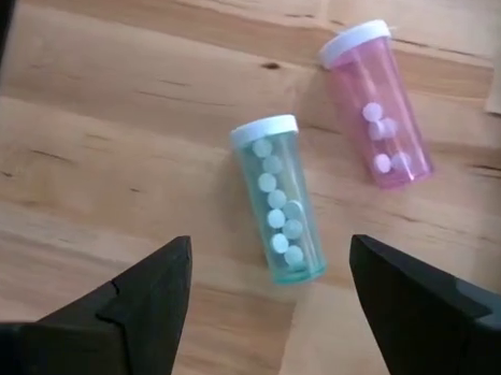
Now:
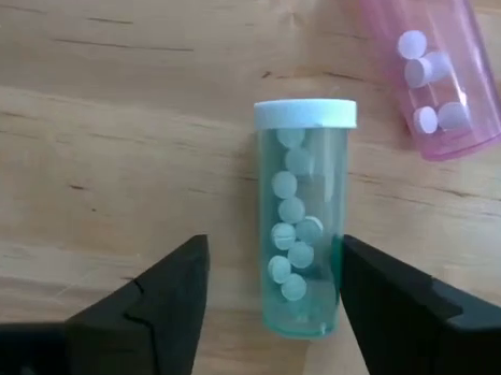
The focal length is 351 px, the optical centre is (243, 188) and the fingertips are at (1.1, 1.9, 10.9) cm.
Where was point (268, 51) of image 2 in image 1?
[275, 109]
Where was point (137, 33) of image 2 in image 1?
[190, 92]
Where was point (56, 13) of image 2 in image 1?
[140, 76]
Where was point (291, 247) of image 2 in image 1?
[284, 225]
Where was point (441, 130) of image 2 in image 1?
[393, 171]
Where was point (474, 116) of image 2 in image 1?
[408, 160]
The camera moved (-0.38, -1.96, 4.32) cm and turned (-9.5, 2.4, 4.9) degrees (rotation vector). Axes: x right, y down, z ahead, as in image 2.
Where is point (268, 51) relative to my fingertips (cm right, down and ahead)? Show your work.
Match in image 1: (275, 109)
Lens distortion: small
Without the rotation = (275, 109) rotated by (9.5, -2.4, -4.9) degrees = (252, 43)
Shift in x = 252 - 268 = -16 px
Pixels from centre = 252 - 243 = 9 px
Depth = (focal length * move right - pixels from centre * move ahead) / shift = (351 * (-0.38) - 9 * 4.32) / (-16) = (-133.38 - 38.88) / (-16) = -172.26 / (-16) = 10.8 cm
Right of the camera = (x - centre x) * depth / focal length = (268 - 243) * 10.8 / 351 = 0.8 cm
Down from the camera = (y - centre y) * depth / focal length = (51 - 188) * 10.8 / 351 = -4.2 cm
From the fingertips = (right, down, depth) - fingertips = (0.8, -4.2, 10.8) - (1.1, 1.9, 10.9) = (-0.3, -6.1, -0.1) cm
Between the fingers? no
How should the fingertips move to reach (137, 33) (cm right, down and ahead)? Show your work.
Match in image 1: (190, 92)
Lens distortion: small
Without the rotation = (190, 92) rotated by (9.5, -2.4, -4.9) degrees = (160, 31)
Shift in x = 160 - 137 = 23 px
Pixels from centre = 160 - 243 = -83 px
Depth = (focal length * move right - pixels from centre * move ahead) / shift = (351 * (-0.38) - (-83) * 4.32) / 23 = (-133.38 - (-358.56)) / 23 = 225.18 / 23 = 9.8 cm
Right of the camera = (x - centre x) * depth / focal length = (137 - 243) * 9.8 / 351 = -3.0 cm
Down from the camera = (y - centre y) * depth / focal length = (33 - 188) * 9.8 / 351 = -4.3 cm
From the fingertips = (right, down, depth) - fingertips = (-3.0, -4.3, 9.8) - (1.1, 1.9, 10.9) = (-4.1, -6.2, -1.1) cm
Between the fingers? no
